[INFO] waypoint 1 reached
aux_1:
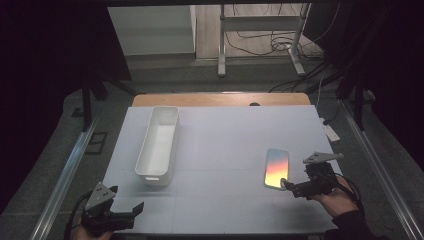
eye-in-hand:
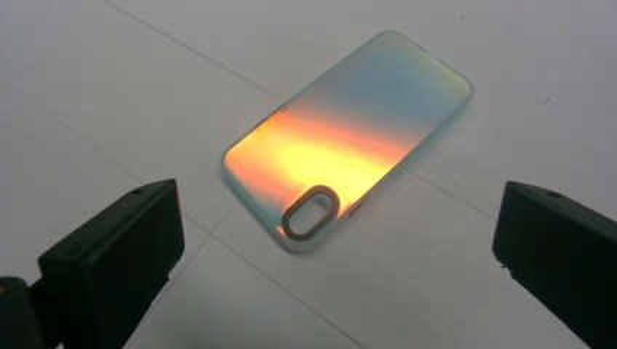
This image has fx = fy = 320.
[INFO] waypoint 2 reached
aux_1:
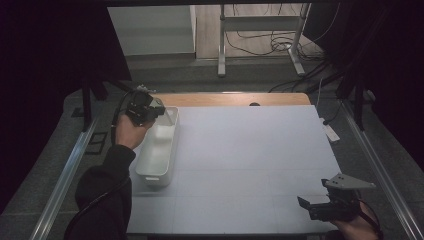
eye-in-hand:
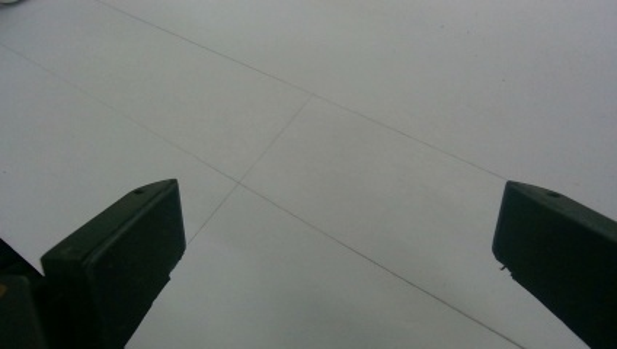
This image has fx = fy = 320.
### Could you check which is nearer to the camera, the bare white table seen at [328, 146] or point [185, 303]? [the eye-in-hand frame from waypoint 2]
Point [185, 303].

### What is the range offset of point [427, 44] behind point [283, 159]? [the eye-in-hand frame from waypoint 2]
About 2.1 inches.

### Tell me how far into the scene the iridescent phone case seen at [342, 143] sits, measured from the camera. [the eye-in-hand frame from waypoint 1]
About 7.5 inches.

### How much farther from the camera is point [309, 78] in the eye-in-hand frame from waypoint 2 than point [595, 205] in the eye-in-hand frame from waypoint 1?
3.4 inches.

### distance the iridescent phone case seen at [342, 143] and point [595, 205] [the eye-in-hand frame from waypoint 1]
About 5.6 inches.

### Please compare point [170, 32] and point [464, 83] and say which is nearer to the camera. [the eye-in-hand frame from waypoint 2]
Point [464, 83].

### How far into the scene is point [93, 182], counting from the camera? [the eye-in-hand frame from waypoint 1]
About 7.5 inches.

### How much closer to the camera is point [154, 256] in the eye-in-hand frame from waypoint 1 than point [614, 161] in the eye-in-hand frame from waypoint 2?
5.2 inches.

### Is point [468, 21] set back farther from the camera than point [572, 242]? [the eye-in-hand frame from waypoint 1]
Yes.

